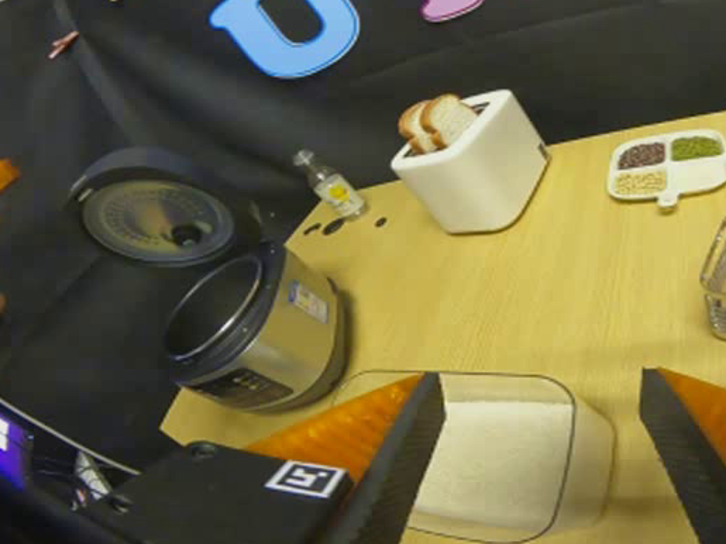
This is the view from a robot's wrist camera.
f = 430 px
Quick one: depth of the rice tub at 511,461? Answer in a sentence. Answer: In this image, the depth of the rice tub at 511,461 is roughly 11.6 inches.
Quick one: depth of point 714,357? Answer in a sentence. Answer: In this image, the depth of point 714,357 is roughly 9.6 inches.
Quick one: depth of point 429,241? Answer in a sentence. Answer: In this image, the depth of point 429,241 is roughly 25.3 inches.
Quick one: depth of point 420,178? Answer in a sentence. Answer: In this image, the depth of point 420,178 is roughly 20.9 inches.
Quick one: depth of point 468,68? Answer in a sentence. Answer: In this image, the depth of point 468,68 is roughly 26.6 inches.
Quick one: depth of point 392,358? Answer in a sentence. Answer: In this image, the depth of point 392,358 is roughly 19.9 inches.
